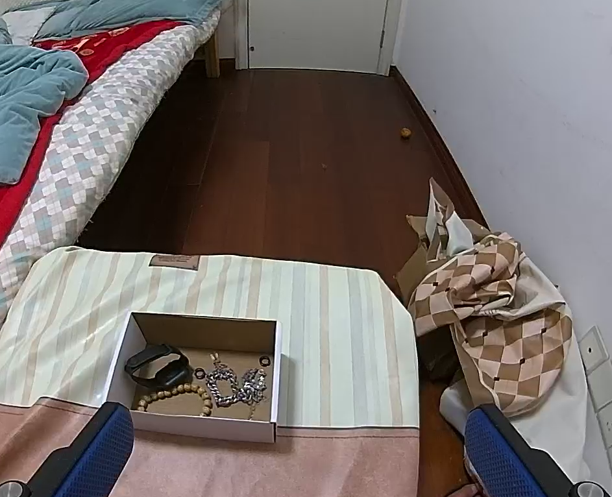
Input: Relative to point x=36, y=141, how far back does point x=547, y=69 sit, in feet? Just the number.
Output: 0.5
Input: Point x=283, y=28 or point x=115, y=175, which one's closer?
Output: point x=115, y=175
Input: what is distance between point x=547, y=69 and point x=84, y=52
[feet] Just the number.
Output: 5.1
Input: Which is farther out, point x=452, y=65 or point x=84, y=52?
Output: point x=452, y=65
